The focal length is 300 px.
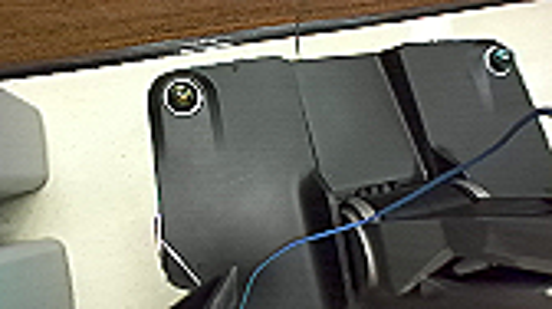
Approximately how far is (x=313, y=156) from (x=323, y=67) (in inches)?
6.87

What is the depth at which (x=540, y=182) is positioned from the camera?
0.503 metres

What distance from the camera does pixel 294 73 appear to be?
466 mm

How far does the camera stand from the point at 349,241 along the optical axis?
0.363 metres

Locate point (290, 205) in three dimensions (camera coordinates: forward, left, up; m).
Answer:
(0.418, -0.021, -0.071)

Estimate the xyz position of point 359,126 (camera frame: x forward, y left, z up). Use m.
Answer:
(0.498, -0.140, 0.047)

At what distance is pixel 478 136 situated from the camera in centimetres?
50.1

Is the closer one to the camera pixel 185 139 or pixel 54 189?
pixel 185 139

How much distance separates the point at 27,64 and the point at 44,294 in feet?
1.660

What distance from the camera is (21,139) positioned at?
2.075 feet

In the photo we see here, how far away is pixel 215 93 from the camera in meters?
0.443

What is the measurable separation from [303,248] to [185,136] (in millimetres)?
225

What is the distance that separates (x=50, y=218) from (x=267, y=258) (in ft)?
1.524

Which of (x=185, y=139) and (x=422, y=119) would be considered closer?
(x=185, y=139)

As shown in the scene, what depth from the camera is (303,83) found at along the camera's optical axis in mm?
504

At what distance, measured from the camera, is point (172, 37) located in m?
0.737

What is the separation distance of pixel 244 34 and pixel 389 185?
53.7 centimetres

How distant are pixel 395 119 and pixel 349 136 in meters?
0.094

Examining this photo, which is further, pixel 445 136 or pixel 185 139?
pixel 445 136

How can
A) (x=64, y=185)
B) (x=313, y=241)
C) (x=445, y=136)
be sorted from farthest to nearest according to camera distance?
(x=64, y=185) > (x=445, y=136) > (x=313, y=241)

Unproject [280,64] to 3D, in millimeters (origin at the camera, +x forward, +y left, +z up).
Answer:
(467, -8, 142)

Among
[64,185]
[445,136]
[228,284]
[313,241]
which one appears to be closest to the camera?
[228,284]

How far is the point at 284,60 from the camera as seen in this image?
470 mm
